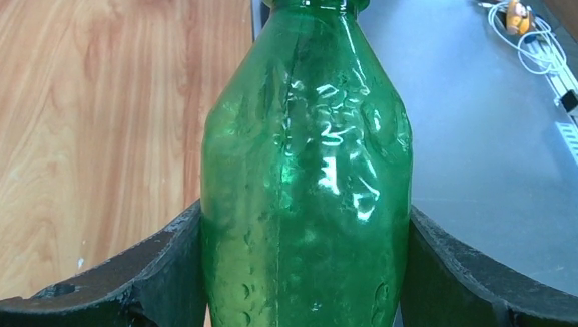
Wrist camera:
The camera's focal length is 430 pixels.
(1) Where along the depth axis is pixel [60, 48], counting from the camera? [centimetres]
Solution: 41.8 cm
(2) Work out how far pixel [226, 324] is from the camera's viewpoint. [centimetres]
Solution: 10.9 cm
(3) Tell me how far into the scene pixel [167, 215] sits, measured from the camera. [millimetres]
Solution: 360 mm
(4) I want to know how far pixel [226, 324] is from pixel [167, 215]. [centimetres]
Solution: 26.5 cm
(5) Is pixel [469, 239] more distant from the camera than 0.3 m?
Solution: Yes
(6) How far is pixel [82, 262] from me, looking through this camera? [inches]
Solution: 12.6 in
